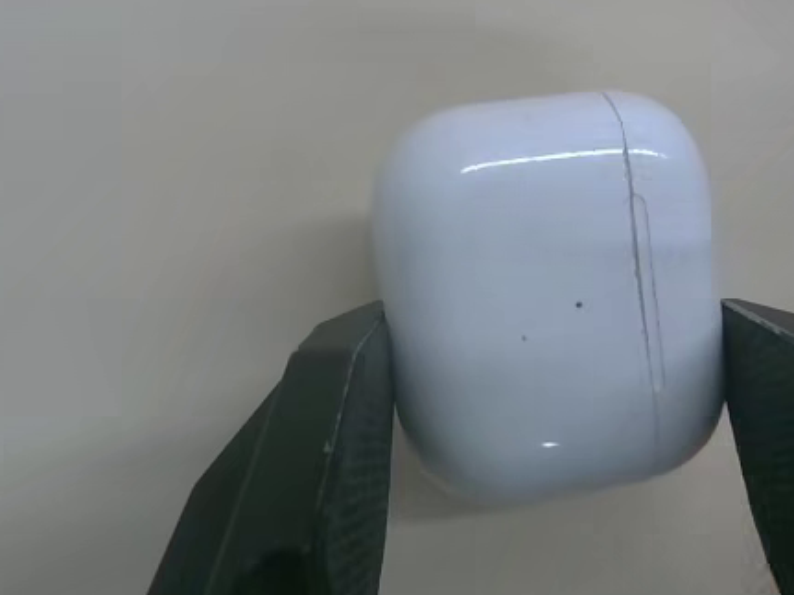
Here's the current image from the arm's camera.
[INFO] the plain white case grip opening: 0.041 metres
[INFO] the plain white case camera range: 0.089 metres
